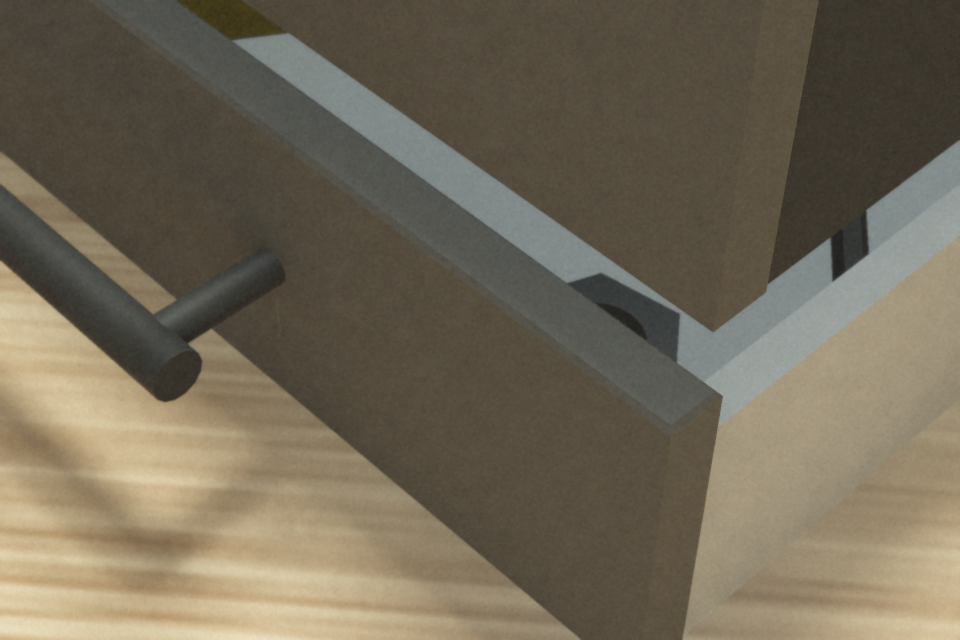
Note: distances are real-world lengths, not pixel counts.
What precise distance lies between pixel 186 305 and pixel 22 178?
0.118 m

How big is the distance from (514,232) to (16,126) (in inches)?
4.32

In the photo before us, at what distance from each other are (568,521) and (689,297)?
0.062 metres

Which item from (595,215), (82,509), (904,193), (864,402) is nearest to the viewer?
(595,215)

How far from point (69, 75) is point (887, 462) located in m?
0.182

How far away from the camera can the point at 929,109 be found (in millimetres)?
306

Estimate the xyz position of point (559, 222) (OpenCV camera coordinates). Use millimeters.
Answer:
(12, -15, 303)

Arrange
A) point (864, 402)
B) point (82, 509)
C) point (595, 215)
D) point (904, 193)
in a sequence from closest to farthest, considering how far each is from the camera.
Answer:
point (595, 215), point (864, 402), point (82, 509), point (904, 193)

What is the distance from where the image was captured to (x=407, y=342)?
0.344m

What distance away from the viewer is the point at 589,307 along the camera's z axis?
31.5 cm

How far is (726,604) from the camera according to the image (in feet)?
1.238

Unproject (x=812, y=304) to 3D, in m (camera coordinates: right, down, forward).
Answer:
(0.056, -0.003, 0.334)

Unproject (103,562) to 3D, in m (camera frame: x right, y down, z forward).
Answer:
(-0.073, 0.047, 0.381)

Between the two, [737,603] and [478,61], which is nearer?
[478,61]

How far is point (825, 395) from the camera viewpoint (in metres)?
0.341

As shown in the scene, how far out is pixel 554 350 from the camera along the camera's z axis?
0.310m

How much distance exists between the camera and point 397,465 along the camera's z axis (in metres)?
0.372

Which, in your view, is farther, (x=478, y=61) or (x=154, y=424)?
(x=154, y=424)

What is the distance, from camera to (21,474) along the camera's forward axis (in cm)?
39.6

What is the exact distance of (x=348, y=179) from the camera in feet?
1.097

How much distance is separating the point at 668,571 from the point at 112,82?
0.143 meters

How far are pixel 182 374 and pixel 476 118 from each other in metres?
0.080

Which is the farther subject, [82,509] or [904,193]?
[904,193]
